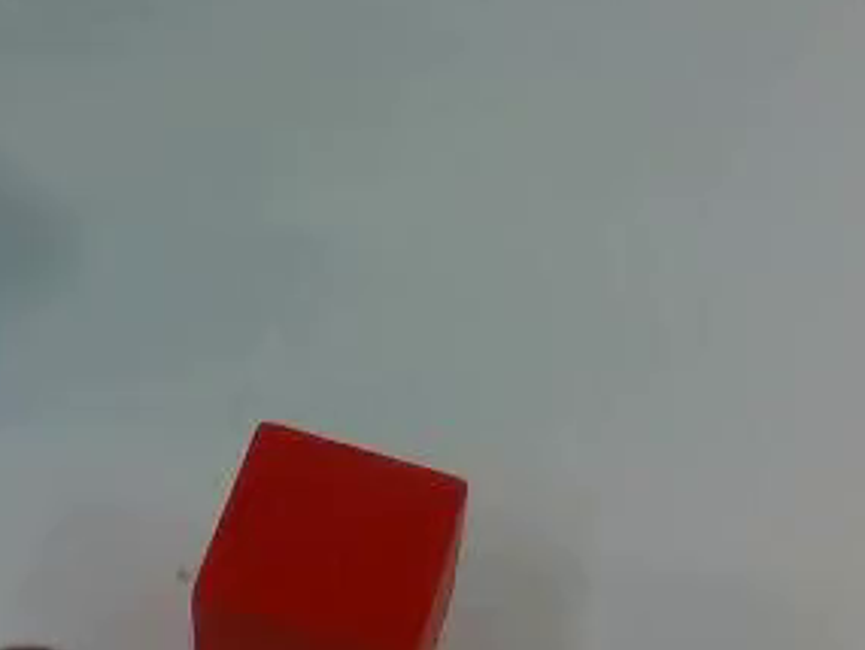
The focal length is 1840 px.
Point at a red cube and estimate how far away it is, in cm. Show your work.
Pixel: (323, 590)
Edge pixels: (208, 555), (440, 624)
Size in the image = √((440 − 208)² + (624 − 555)²) = 242 px
Actual size ≈ 5.1 cm
Distance = focal length × actual size / size in the image = 1840 × 5.1 / 242 = 38.8 cm
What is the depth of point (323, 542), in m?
0.396
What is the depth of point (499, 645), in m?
0.433
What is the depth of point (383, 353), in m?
0.489
